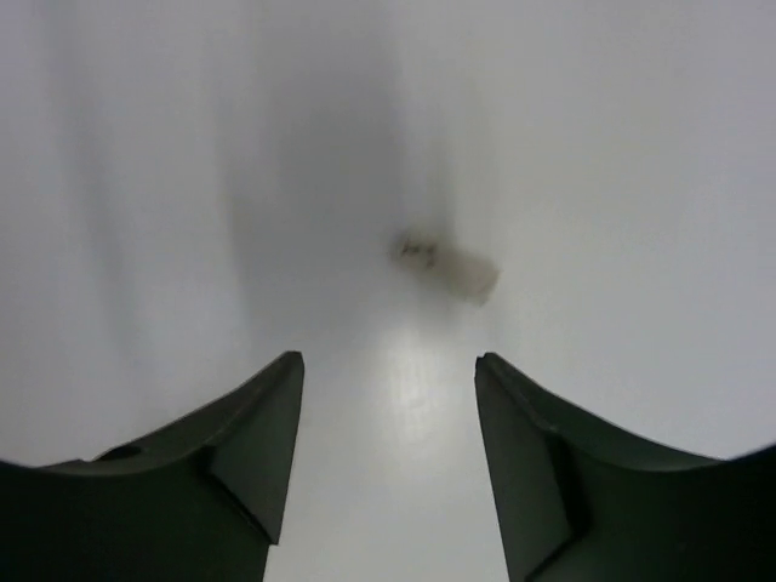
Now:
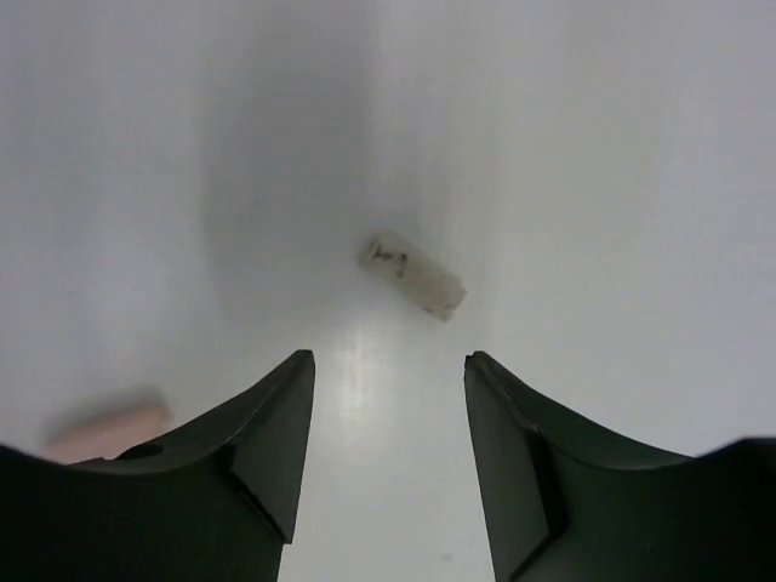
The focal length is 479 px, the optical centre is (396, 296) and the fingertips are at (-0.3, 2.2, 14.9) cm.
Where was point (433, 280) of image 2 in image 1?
[464, 269]
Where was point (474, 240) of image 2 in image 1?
[500, 223]
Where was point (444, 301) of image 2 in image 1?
[477, 287]
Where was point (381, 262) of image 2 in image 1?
[410, 256]
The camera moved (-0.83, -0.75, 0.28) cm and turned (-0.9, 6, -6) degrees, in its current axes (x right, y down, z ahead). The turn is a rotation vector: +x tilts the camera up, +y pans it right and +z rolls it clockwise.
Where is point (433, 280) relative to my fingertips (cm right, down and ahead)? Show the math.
In image 1: (464, 269)
Lens distortion: small
With the camera's turn undone = (464, 269) rotated by (0.9, -6, 6) degrees = (416, 266)
Shift in x = 416 − 433 = -17 px
Pixels from centre = 416 − 396 = 20 px
Depth = (focal length × move right − pixels from centre × move ahead) ÷ shift = (479 × (-0.83) − 20 × 0.28) ÷ (-17) = (-397.57 − 5.6) ÷ (-17) = -403.17 ÷ (-17) = 23.7 cm
Right of the camera = (x − centre x) × depth ÷ focal length = (433 − 396) × 23.7 ÷ 479 = 1.8 cm
Down from the camera = (y − centre y) × depth ÷ focal length = (280 − 296) × 23.7 ÷ 479 = -0.8 cm
From the fingertips = (right, down, depth) − fingertips = (1.8, -0.8, 23.7) − (-0.3, 2.2, 14.9) = (2.1, -3.0, 8.8) cm
If I closed now, would that point be between the fingertips? no
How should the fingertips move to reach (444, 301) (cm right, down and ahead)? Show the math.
In image 1: (477, 287)
Lens distortion: small
With the camera's turn undone = (477, 287) rotated by (0.9, -6, 6) degrees = (427, 285)
Shift in x = 427 − 444 = -17 px
Pixels from centre = 427 − 396 = 31 px
Depth = (focal length × move right − pixels from centre × move ahead) ÷ shift = (479 × (-0.83) − 31 × 0.28) ÷ (-17) = (-397.57 − 8.68) ÷ (-17) = -406.25 ÷ (-17) = 23.9 cm
Right of the camera = (x − centre x) × depth ÷ focal length = (444 − 396) × 23.9 ÷ 479 = 2.4 cm
Down from the camera = (y − centre y) × depth ÷ focal length = (301 − 296) × 23.9 ÷ 479 = 0.2 cm
From the fingertips = (right, down, depth) − fingertips = (2.4, 0.2, 23.9) − (-0.3, 2.2, 14.9) = (2.7, -2.0, 9.0) cm
If I closed now, would that point be between the fingertips? no
